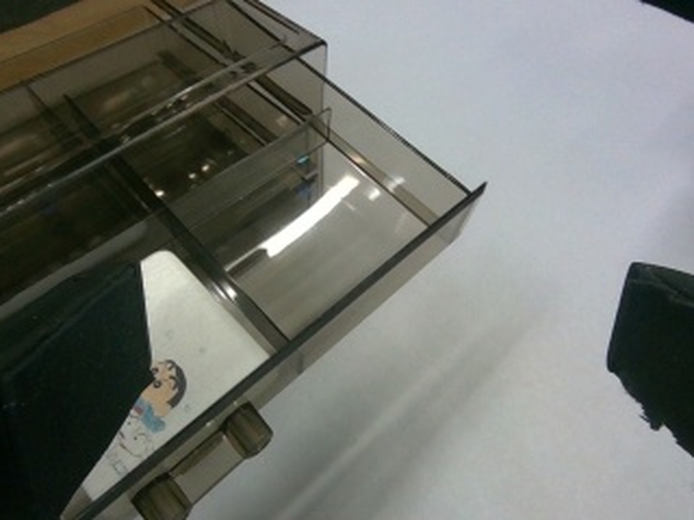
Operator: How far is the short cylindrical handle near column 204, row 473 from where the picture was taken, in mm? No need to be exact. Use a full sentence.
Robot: The short cylindrical handle near column 204, row 473 is at a depth of 113 mm.
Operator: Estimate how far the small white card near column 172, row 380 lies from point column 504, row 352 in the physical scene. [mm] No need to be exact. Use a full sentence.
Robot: The distance separating point column 504, row 352 and the small white card near column 172, row 380 is roughly 153 mm.
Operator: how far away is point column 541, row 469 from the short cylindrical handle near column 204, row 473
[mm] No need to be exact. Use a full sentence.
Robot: As the crow flies, the short cylindrical handle near column 204, row 473 to point column 541, row 469 is 145 mm.
